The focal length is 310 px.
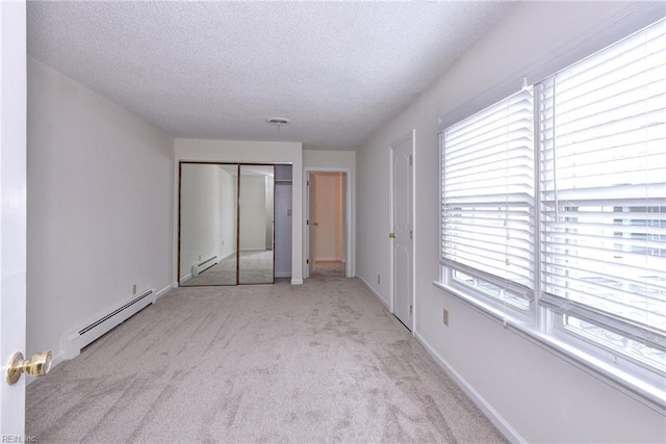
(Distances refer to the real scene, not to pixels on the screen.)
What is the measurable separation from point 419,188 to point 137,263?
3447 mm

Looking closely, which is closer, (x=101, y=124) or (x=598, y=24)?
(x=598, y=24)

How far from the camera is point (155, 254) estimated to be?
13.9 ft

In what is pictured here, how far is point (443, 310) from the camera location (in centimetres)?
244

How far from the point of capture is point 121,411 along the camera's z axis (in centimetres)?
188

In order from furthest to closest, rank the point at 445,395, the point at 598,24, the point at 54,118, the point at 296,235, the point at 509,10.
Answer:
the point at 296,235 > the point at 54,118 > the point at 445,395 > the point at 509,10 > the point at 598,24

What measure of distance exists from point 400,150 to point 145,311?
3.64 meters

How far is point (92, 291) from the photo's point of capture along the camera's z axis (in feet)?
9.57

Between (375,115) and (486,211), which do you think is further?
(375,115)

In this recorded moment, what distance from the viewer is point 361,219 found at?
17.7ft

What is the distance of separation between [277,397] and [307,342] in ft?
2.83

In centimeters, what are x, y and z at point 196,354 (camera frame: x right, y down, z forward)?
(-118, 114, 263)

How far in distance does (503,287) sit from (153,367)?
2590mm

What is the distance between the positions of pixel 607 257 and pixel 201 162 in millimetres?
5045

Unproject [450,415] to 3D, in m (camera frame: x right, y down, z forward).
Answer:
(0.71, 1.17, 1.85)

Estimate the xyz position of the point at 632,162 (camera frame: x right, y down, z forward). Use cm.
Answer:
(105, -21, 108)

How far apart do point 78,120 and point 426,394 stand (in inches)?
142

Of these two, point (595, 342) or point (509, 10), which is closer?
point (595, 342)

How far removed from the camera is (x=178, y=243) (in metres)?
4.94

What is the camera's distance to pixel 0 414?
2.02 ft

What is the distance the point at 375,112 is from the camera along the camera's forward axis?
3492 millimetres

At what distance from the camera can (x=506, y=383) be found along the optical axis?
1694 millimetres

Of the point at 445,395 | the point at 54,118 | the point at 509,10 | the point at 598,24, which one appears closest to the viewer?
the point at 598,24
